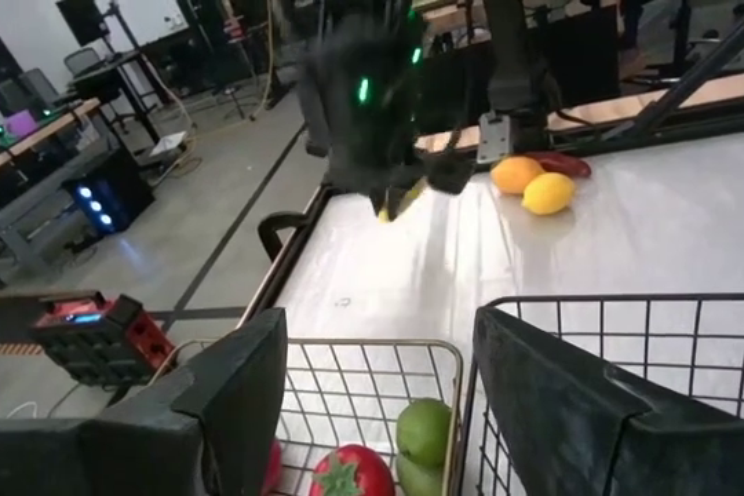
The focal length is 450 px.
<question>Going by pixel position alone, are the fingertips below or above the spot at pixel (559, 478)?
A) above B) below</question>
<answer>A) above</answer>
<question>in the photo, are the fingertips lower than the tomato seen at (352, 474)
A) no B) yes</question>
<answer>A) no</answer>
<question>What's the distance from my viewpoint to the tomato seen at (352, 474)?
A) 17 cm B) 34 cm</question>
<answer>B) 34 cm</answer>
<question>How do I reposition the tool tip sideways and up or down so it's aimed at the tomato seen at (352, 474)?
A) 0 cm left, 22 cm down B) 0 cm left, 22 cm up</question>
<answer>A) 0 cm left, 22 cm down</answer>
